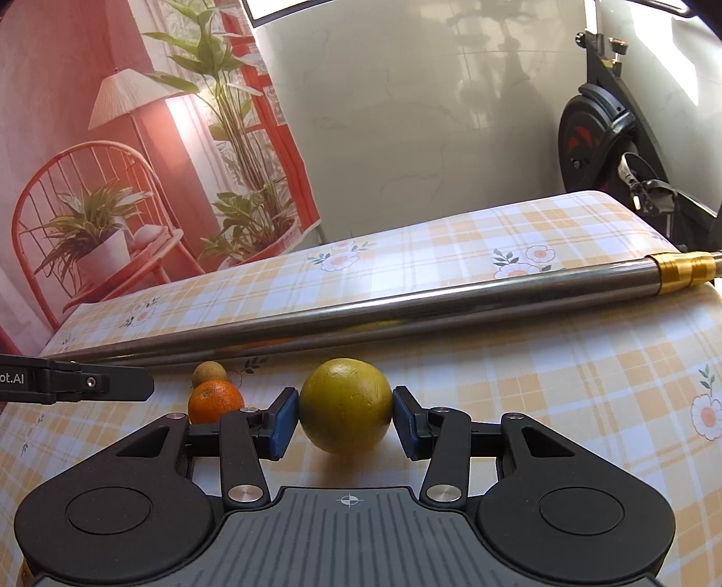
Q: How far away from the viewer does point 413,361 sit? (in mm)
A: About 203 millimetres.
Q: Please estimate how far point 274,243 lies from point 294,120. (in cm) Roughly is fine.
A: The distance is about 45 centimetres.
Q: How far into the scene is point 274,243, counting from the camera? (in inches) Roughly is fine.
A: About 40 inches from the camera.
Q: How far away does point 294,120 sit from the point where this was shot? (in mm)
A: About 1016 millimetres.
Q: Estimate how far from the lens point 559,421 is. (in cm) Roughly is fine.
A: Point 559,421 sits about 14 centimetres away.
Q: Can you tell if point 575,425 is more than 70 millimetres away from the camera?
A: Yes
